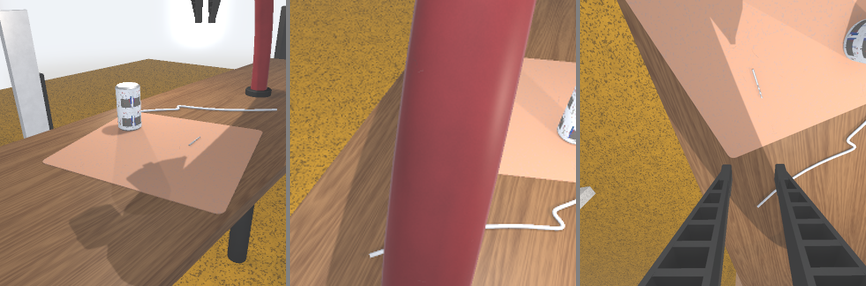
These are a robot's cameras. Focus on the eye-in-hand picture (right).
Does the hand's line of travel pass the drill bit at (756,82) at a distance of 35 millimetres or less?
yes
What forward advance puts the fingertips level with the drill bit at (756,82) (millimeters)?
270
